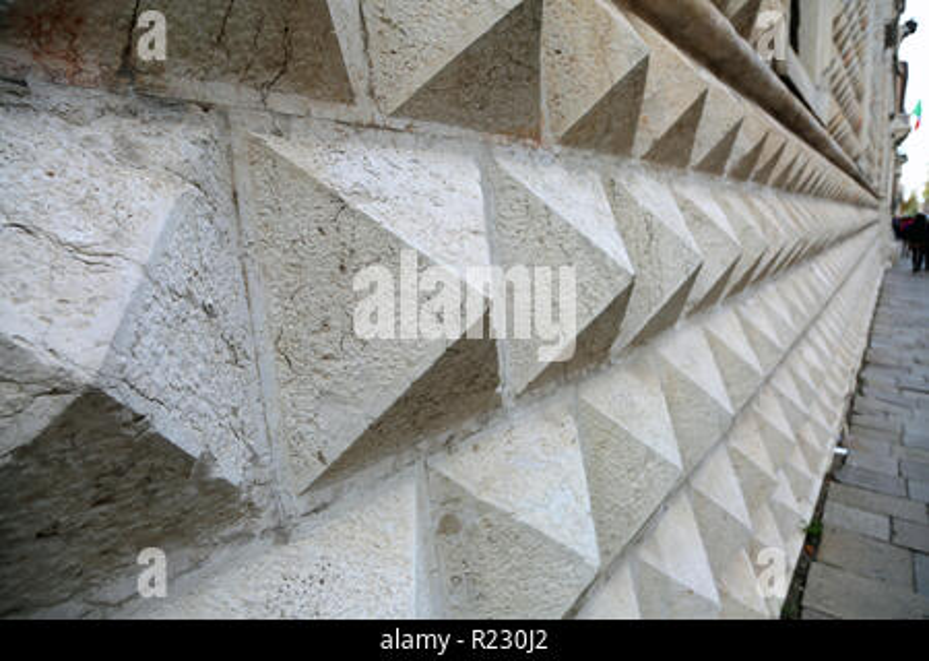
**Find the distance between the pyramidal stone block at (325, 267) and the camera. (Unit: mm) Format: JSON**
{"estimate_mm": 649}

**Find the distance between pixel (112, 213) and the camera. (Unit: mm) Format: JSON**
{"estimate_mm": 496}

**Find the distance between pixel (347, 162) and the camera. (Unit: mm) Format: JSON**
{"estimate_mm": 681}

**Find the distance between pixel (228, 445) and the camera. (Unit: mm) Format: JSON**
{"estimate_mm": 582}

**Find the distance between pixel (129, 238) and the camera. (Unit: mm) Format: JSON**
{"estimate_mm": 495}

